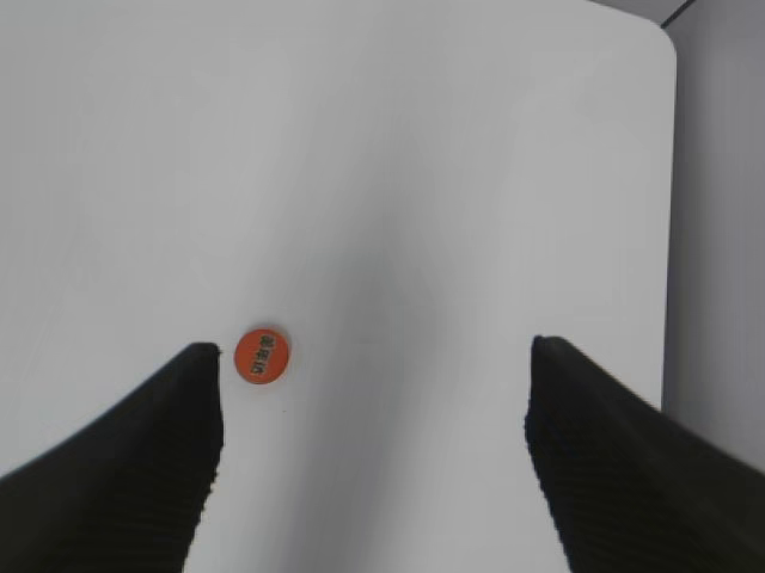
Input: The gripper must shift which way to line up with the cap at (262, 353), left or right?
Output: left
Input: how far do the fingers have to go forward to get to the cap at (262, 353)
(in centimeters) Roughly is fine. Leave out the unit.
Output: 15
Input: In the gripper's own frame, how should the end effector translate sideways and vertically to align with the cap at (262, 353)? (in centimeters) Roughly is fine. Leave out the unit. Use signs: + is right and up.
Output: (-6, -9)
